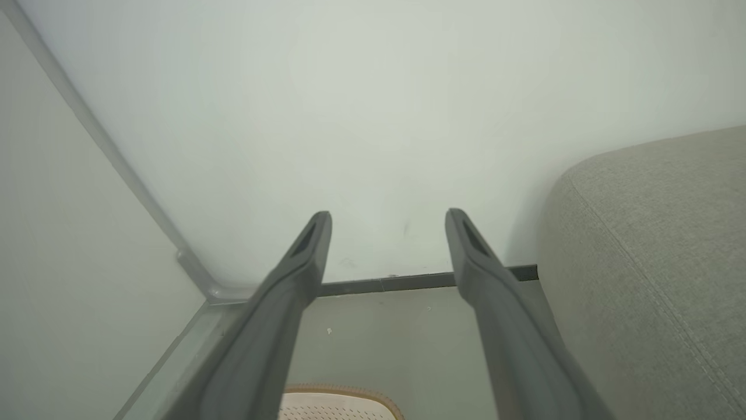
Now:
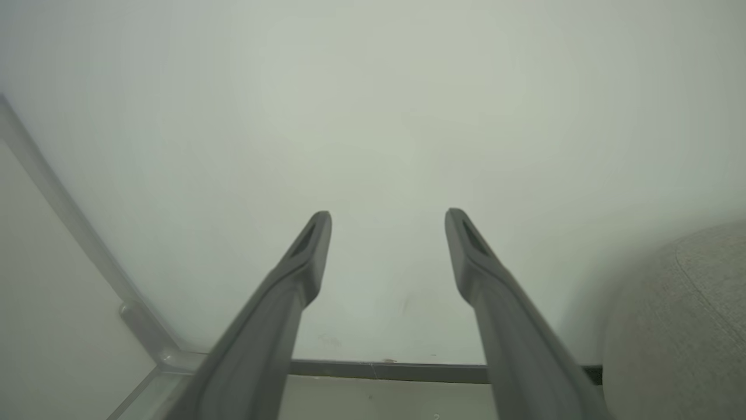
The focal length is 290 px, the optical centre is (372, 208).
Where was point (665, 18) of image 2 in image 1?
[562, 23]
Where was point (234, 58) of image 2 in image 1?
[279, 51]
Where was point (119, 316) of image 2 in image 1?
[176, 261]
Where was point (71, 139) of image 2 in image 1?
[135, 116]
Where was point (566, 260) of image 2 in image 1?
[512, 185]
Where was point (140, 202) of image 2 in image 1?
[195, 165]
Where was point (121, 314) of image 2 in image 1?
[177, 259]
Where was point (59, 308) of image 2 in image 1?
[133, 253]
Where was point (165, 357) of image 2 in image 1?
[214, 292]
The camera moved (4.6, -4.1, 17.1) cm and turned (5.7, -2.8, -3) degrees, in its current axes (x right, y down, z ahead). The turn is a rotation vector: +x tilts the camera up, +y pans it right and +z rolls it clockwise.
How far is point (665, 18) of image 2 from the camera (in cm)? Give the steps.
Same point in image 1: (562, 23)
Lens distortion: too large to triangulate
Estimated depth ≈ 23.3 cm
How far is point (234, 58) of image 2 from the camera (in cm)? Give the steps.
Same point in image 1: (279, 51)
Lens distortion: small
Corrected for the turn = (279, 51) rotated by (-5.7, 2.8, 3) degrees = (305, 84)
Parallax in x = 305 − 234 = 71 px
Pixels from centre = 305 − 372 = -67 px
Depth = (focal length × move right − pixels from centre × move ahead) / parallax = (290 × 4.6 − (-67) × 17.1) / 71 = (1334 − (-1145.7)) / 71 = 2479.7 / 71 = 34.9 cm
